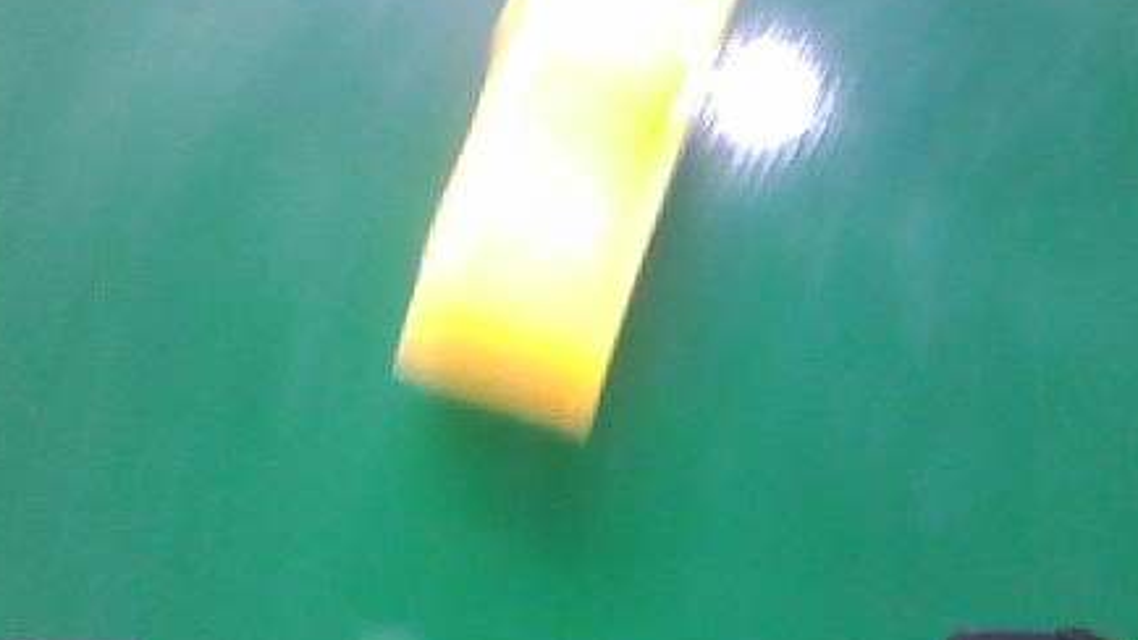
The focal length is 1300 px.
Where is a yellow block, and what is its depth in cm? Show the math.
Position in the image: (617, 9)
Edge pixels: (477, 109), (671, 175)
Apparent span = sqrt((671 - 477)^2 + (175 - 109)^2) = 205 px
Real span: about 3.1 cm
Distance from the camera = focal length * real span / apparent span = 1300 * 3.1 / 205 = 19.7 cm
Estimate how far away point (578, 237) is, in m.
0.190
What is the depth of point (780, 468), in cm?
23.0
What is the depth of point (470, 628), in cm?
22.8
